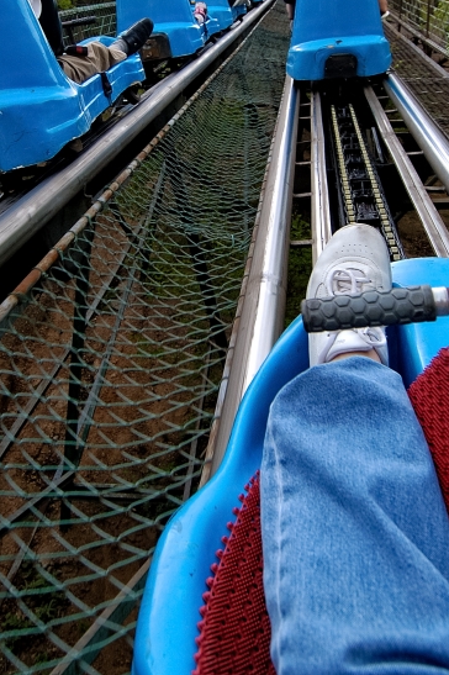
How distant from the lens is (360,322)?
610mm

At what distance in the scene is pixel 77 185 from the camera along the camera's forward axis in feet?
6.44

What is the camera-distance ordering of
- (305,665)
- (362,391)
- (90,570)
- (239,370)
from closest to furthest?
(305,665)
(362,391)
(239,370)
(90,570)

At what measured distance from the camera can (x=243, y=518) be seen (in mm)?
756

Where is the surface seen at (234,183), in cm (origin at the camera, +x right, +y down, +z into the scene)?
(5, -72, 271)

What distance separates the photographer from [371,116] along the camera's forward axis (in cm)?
388

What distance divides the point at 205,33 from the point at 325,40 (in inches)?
63.7

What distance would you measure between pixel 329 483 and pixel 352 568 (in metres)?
0.09

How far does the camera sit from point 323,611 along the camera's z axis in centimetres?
57

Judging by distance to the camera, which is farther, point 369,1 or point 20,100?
point 369,1

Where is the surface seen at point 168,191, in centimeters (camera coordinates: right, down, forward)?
(-22, -57, 227)

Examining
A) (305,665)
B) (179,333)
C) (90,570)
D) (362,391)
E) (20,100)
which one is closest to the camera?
(305,665)

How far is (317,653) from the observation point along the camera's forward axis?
542mm

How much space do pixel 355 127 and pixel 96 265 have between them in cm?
214

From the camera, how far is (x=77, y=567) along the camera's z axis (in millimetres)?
2178

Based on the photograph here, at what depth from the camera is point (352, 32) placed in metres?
3.78

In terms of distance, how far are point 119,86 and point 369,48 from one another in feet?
5.97

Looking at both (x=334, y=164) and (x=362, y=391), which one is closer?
(x=362, y=391)

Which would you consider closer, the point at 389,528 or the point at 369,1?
the point at 389,528

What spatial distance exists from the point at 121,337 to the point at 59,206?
87cm

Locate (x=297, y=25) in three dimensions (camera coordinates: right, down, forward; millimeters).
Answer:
(514, -2140, 3846)

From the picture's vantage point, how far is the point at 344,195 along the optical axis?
291cm

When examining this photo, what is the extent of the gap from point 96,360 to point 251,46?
16.6 feet
